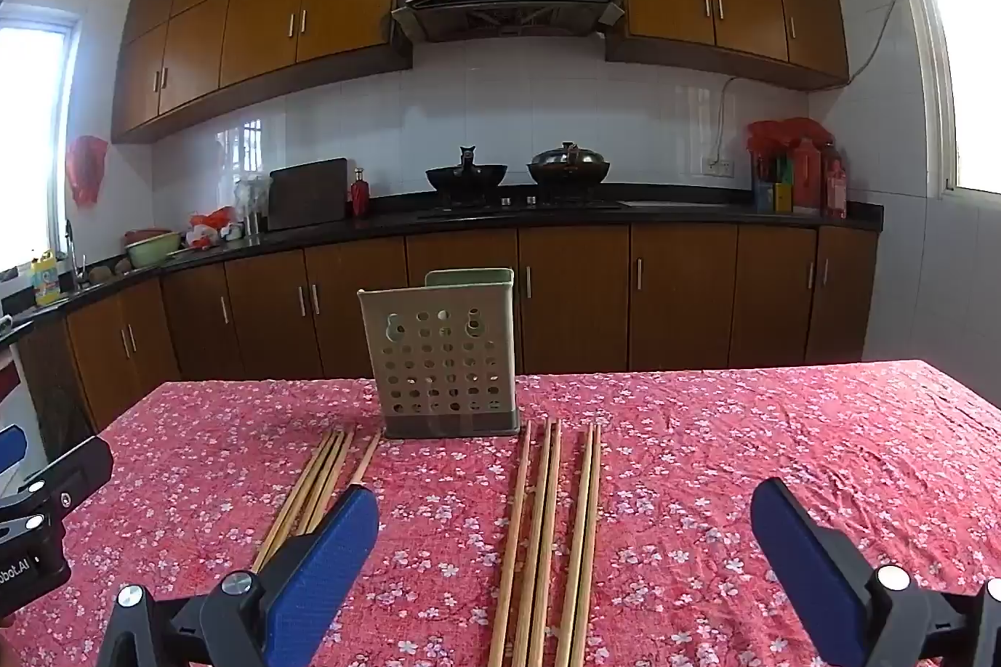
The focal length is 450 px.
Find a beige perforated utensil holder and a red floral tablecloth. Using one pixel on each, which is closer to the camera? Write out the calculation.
Beige perforated utensil holder: pixel (445, 356), depth ≈ 38.1 cm
Red floral tablecloth: pixel (819, 466), depth ≈ 34.6 cm
Comparison: 34.6 < 38.1
Closer: red floral tablecloth
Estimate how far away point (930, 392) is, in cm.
47.2
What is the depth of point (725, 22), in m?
1.420
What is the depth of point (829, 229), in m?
1.572
